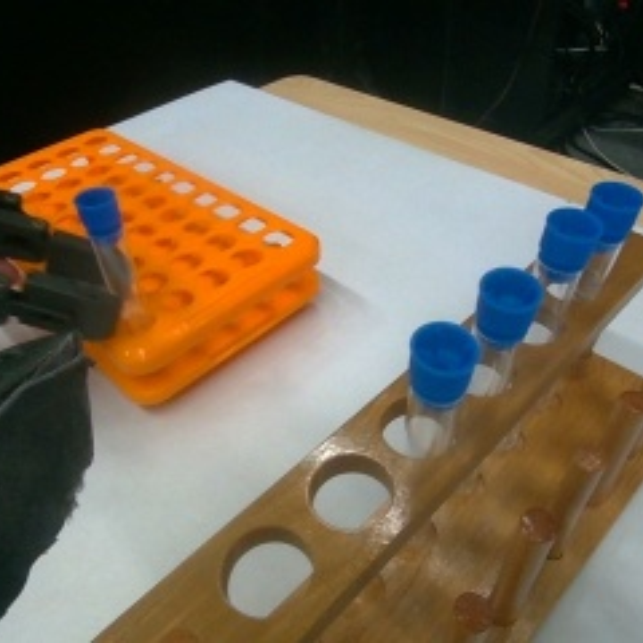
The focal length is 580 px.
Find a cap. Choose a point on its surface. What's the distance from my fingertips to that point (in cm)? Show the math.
Where the fingertips would meet: pixel (358, 354), depth ≈ 11.2 cm
Cap: pixel (614, 204), depth ≈ 18.1 cm
Forward = object depth - fingertip depth = 18.1 - 11.2 = 6.9 cm
Right of the fingertips ≈ 8.6 cm
Down from the fingertips ≈ -4.3 cm
Distance = √(forward² + right² + down²) = √(6.9² + 8.6² + (-4.3)²) = 11.8 cm
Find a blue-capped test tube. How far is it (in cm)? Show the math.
Pixel: (440, 344)
Edges: (410, 388), (463, 391)
Span in pixels = √((463 - 410)² + (391 - 388)²) = 53 px
True span ≈ 1.3 cm
Depth = focal length · true span / span in pixels = 580 · 1.3 / 53 = 14.2 cm
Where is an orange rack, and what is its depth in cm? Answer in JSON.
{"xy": [223, 258], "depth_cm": 30.6}
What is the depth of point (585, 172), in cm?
47.6
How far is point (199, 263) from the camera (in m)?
0.313
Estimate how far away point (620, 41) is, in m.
1.733
